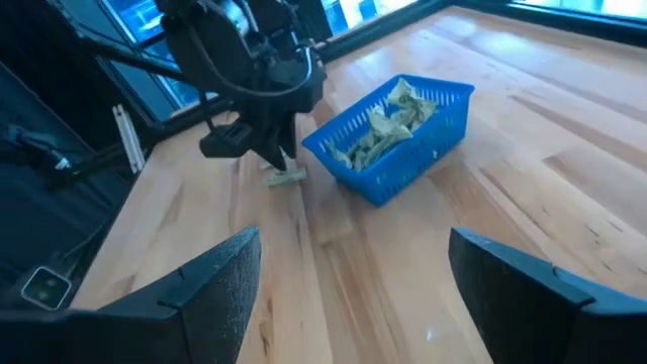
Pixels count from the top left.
**Which way should the end effector shift to line up with the blue bin located at 389,175, left or right?**
Right.

**How far in front of the tool tip does the blue bin located at 389,175 sit along the gripper's pointing direction, ignoring sideways offset in cm?**
19.8cm.

